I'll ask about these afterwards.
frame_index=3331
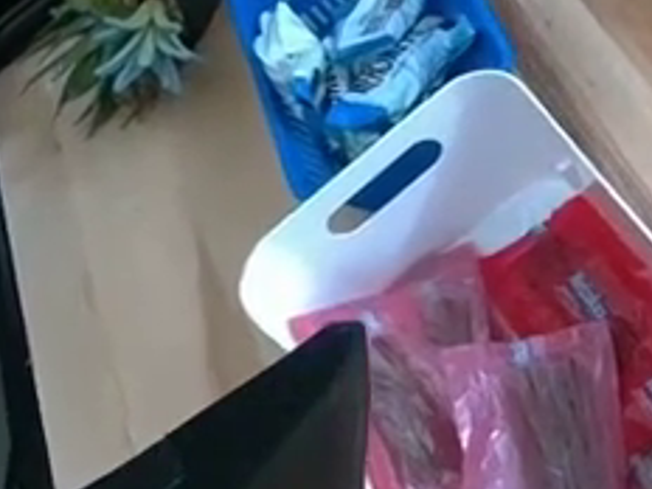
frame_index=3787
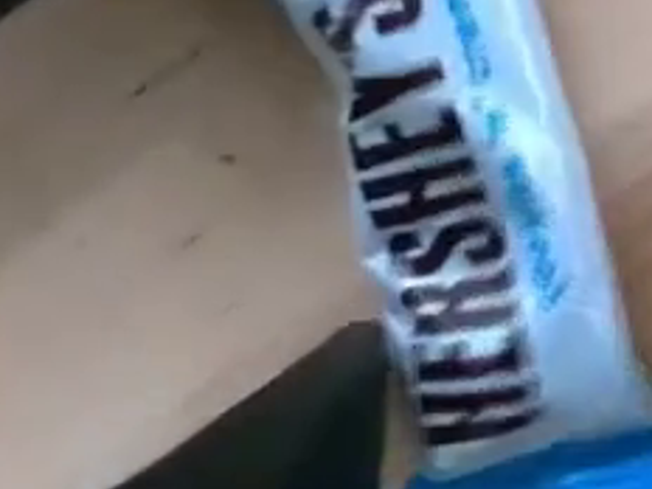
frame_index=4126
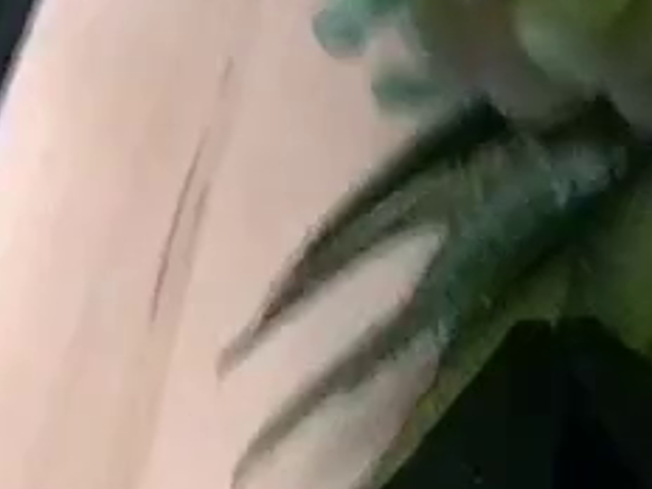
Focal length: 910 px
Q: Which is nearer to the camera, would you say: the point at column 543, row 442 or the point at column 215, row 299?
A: The point at column 543, row 442.
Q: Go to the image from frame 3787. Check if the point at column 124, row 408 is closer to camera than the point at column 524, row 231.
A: No.
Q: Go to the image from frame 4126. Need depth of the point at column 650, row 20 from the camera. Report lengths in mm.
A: 84 millimetres.
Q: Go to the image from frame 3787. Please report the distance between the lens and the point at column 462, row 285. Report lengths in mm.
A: 97 millimetres.
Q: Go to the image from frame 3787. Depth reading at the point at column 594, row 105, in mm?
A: 99 millimetres.
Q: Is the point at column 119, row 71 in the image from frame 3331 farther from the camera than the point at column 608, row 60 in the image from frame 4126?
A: Yes.
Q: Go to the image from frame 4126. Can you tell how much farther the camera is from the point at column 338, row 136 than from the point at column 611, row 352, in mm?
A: 73 millimetres.
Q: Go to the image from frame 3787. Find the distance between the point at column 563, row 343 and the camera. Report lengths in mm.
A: 96 millimetres.
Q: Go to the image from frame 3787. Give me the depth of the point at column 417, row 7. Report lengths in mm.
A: 90 millimetres.
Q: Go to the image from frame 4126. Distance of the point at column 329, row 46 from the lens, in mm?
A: 173 millimetres.
